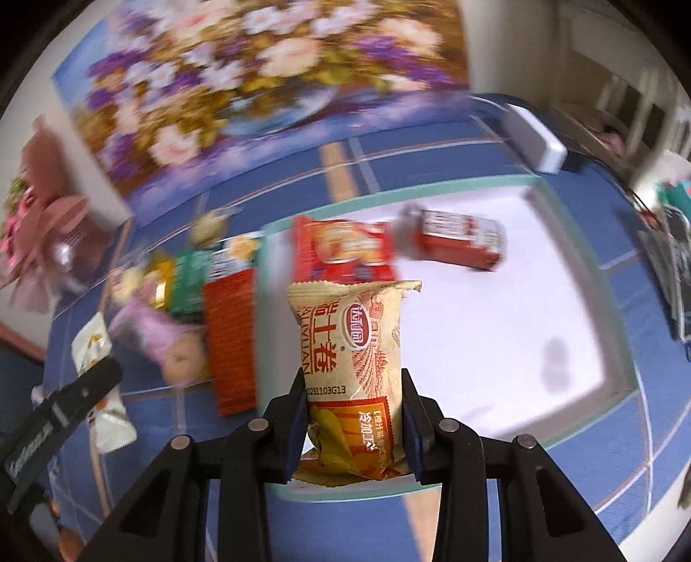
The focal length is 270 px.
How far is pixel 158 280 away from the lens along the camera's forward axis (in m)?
0.23

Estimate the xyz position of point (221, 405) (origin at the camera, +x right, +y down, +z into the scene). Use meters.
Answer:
(-0.107, 0.084, 0.190)

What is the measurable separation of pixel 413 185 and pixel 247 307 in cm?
20.9

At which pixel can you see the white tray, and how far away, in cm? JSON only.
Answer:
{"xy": [497, 337], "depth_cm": 18.0}

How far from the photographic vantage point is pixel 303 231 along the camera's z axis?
19.3 cm

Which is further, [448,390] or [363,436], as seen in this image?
[448,390]

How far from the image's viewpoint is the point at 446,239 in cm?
19.5

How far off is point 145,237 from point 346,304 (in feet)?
1.44

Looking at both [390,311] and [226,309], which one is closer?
[390,311]

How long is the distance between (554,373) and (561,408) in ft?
0.10

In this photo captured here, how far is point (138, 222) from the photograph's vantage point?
1.151 feet

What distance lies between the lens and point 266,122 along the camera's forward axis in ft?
0.93

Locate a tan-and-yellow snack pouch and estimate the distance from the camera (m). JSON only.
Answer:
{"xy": [352, 346], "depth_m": 0.094}

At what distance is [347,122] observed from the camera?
30.4 cm

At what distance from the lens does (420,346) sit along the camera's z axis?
19.0 centimetres

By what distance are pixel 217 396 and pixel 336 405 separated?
15.2 centimetres

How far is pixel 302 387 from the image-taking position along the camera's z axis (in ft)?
0.33

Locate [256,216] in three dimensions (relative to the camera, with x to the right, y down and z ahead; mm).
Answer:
(-111, -104, 288)

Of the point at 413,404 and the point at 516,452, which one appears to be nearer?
the point at 516,452
